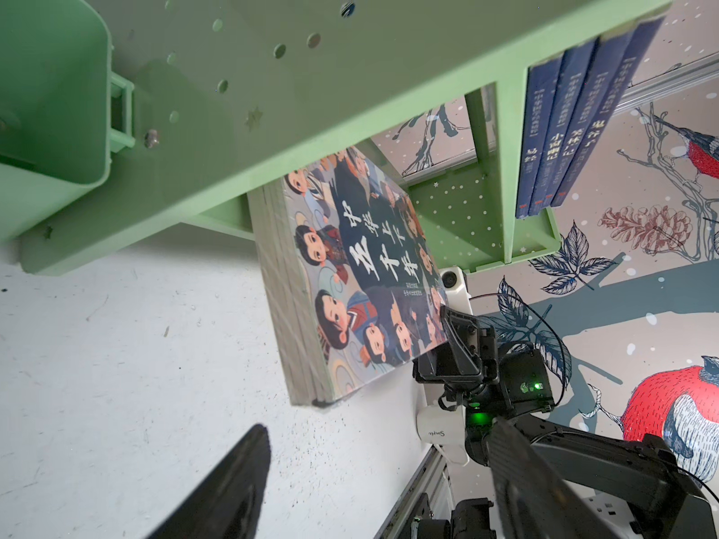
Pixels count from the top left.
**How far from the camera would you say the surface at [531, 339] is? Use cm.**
74.8cm

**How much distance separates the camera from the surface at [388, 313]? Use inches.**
8.2in

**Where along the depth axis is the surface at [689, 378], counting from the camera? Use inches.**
23.4in

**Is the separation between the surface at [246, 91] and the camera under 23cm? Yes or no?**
yes

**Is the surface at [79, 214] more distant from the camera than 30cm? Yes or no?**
no

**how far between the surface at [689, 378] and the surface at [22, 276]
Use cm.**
99.8cm

